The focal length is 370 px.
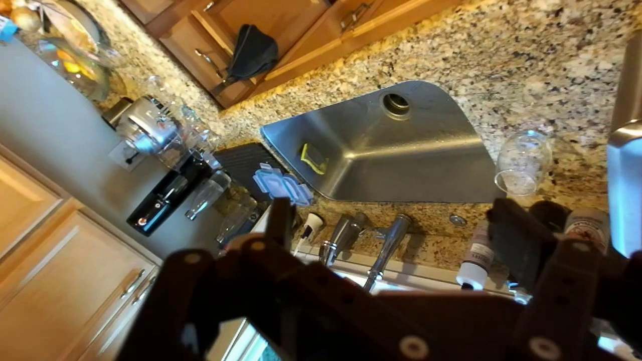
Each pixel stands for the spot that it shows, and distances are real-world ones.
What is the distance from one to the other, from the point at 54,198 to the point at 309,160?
2.966ft

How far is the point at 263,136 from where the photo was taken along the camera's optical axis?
1259 mm

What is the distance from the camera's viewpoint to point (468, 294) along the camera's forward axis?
0.096 metres

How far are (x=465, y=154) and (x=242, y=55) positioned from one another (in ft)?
2.838

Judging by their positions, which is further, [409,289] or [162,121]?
[162,121]

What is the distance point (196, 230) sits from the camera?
177.2 cm

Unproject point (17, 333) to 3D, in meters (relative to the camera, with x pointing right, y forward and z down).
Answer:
(-0.978, 1.180, 0.489)

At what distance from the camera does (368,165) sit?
137.8 cm

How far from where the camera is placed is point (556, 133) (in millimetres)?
649

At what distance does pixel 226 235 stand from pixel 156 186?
1.237 feet

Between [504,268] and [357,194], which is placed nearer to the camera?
[504,268]

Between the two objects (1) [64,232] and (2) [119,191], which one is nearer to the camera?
(1) [64,232]

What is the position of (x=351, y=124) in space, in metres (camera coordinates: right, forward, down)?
(0.102, 1.342, -0.209)

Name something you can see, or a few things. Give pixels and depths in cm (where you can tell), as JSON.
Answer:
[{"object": "drinking glass", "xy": [523, 160]}, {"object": "sink", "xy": [400, 160], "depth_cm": 126.2}]

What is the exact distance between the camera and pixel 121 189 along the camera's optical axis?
5.553ft

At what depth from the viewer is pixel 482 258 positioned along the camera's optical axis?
34.73 inches

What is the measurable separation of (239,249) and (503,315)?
75mm

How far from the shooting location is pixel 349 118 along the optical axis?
132.4 centimetres
